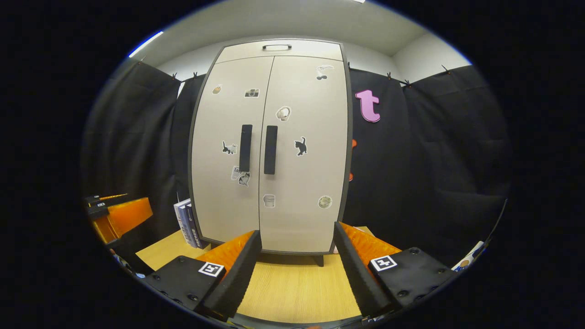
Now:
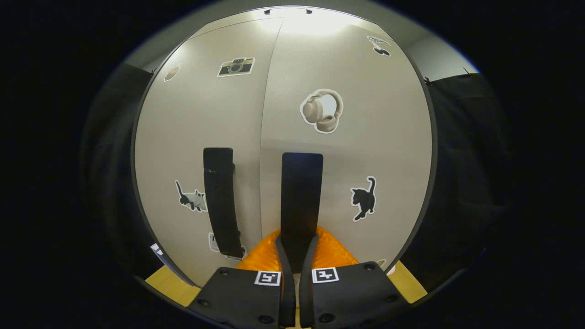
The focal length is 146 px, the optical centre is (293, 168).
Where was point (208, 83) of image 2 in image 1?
[239, 100]
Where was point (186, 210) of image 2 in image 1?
[225, 155]
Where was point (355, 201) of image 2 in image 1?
[297, 146]
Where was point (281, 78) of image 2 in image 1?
[269, 102]
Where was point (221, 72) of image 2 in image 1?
[245, 95]
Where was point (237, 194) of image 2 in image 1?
[251, 144]
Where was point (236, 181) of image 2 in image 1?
[251, 139]
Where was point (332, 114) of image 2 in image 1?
[286, 115]
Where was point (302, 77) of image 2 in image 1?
[277, 101]
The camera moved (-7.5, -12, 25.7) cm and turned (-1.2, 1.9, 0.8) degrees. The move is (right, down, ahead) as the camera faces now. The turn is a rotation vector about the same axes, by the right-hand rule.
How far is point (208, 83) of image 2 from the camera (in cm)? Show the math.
Match in image 1: (239, 100)
Lens distortion: too large to triangulate
Depth by eye ≈ 14.0 cm
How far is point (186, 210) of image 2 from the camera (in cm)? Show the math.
Match in image 1: (225, 155)
Lens distortion: too large to triangulate
Depth by eye ≈ 15.9 cm
